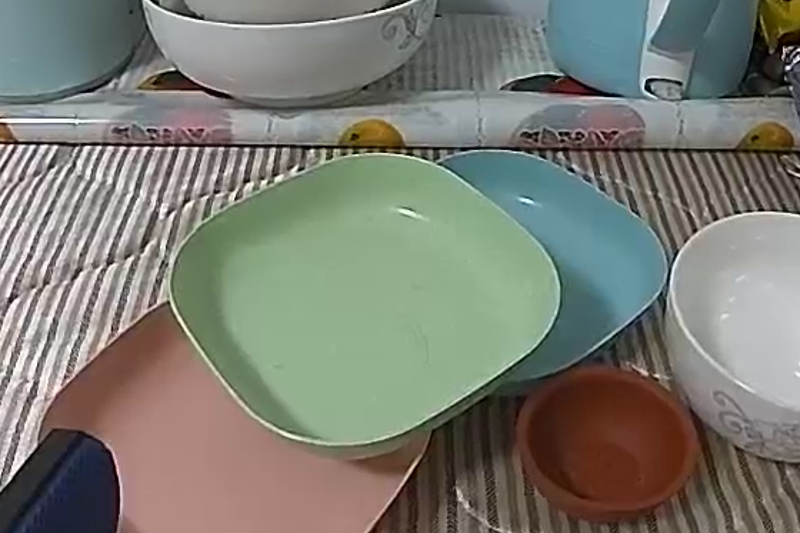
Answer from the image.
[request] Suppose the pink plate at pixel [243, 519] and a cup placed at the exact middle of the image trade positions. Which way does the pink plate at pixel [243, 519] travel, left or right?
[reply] right
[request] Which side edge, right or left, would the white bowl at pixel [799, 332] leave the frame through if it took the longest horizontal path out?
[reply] left
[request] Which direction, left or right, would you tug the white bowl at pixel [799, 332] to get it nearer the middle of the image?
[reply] left
